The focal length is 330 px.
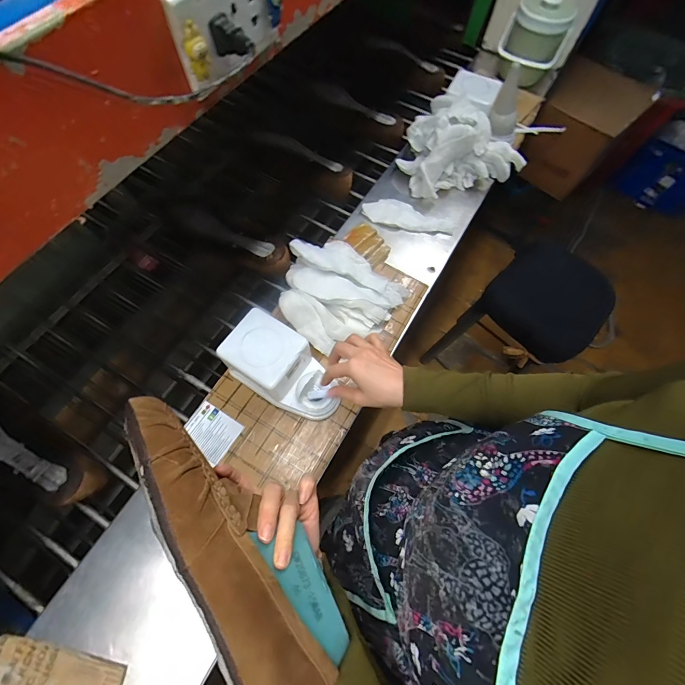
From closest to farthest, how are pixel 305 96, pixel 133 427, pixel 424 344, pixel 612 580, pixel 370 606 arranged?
pixel 612 580 < pixel 133 427 < pixel 370 606 < pixel 305 96 < pixel 424 344

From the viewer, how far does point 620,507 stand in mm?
170

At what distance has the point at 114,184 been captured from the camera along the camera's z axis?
0.914 feet

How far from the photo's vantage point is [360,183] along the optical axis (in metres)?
0.85

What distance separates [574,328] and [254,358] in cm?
88.5

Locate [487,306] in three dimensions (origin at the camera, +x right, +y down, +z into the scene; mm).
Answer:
(422, -104, 971)

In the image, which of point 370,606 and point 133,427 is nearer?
point 133,427

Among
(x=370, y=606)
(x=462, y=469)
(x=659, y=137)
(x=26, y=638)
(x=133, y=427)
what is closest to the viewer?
(x=462, y=469)

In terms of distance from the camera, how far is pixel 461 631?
18.0cm

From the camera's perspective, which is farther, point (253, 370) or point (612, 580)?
point (253, 370)

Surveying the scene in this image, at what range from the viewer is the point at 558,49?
3.197ft

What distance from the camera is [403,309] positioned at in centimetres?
66.0

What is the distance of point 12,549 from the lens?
691 millimetres

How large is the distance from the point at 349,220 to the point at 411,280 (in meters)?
0.22

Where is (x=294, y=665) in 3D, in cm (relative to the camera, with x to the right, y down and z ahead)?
(-3.6, 24.4, 25.3)

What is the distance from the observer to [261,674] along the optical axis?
237 mm

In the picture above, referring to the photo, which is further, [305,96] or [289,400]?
[305,96]

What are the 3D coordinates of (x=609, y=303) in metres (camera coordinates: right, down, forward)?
(0.718, -0.105, 0.902)

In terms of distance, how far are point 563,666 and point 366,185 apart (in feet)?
2.94

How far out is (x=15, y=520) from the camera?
718 millimetres

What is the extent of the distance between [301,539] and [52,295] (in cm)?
81.3

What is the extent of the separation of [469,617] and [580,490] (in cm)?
9.4

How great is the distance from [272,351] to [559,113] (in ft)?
4.41
